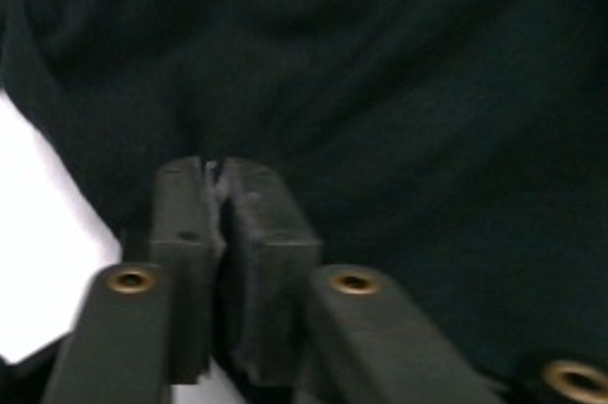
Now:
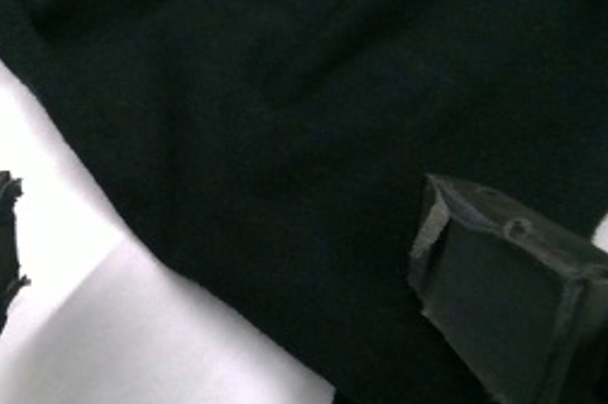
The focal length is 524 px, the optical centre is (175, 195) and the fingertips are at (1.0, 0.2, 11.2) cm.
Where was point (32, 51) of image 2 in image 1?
[48, 98]
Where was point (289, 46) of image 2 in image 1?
[308, 92]
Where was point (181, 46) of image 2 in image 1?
[198, 89]
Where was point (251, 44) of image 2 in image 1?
[269, 88]
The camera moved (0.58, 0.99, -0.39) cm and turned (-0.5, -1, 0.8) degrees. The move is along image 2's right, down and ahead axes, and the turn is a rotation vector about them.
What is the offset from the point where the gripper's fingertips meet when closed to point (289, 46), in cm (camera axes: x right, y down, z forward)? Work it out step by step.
In image 1: (308, 92)
Lens distortion: small
Without the rotation = (308, 92) rotated by (0.5, 1, -0.8) degrees = (317, 85)
Shift in y = 85 − 46 = 39 px
Pixels from centre = 85 − 195 = -110 px
Depth = (focal length × move down − pixels from centre × move ahead) / shift = (524 × 0.99 − (-110) × (-0.39)) / 39 = (518.76 − 42.9) / 39 = 475.86 / 39 = 12.2 cm
Right of the camera = (x − centre x) × depth / focal length = (289 − 175) × 12.2 / 524 = 2.7 cm
Down from the camera = (y − centre y) × depth / focal length = (46 − 195) × 12.2 / 524 = -3.5 cm
From the fingertips = (right, down, depth) − fingertips = (2.7, -3.5, 12.2) − (1.0, 0.2, 11.2) = (1.7, -3.7, 1.0) cm
Would the fingertips close on that exact spot? no
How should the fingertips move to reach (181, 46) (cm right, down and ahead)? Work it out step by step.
In image 1: (198, 89)
Lens distortion: small
Without the rotation = (198, 89) rotated by (0.5, 1, -0.8) degrees = (206, 84)
Shift in y = 84 − 46 = 38 px
Pixels from centre = 84 − 195 = -111 px
Depth = (focal length × move down − pixels from centre × move ahead) / shift = (524 × 0.99 − (-111) × (-0.39)) / 38 = (518.76 − 43.29) / 38 = 475.47 / 38 = 12.5 cm
Right of the camera = (x − centre x) × depth / focal length = (181 − 175) × 12.5 / 524 = 0.1 cm
Down from the camera = (y − centre y) × depth / focal length = (46 − 195) × 12.5 / 524 = -3.6 cm
From the fingertips = (right, down, depth) − fingertips = (0.1, -3.6, 12.5) − (1.0, 0.2, 11.2) = (-0.9, -3.8, 1.3) cm
Would the fingertips close on that exact spot? no
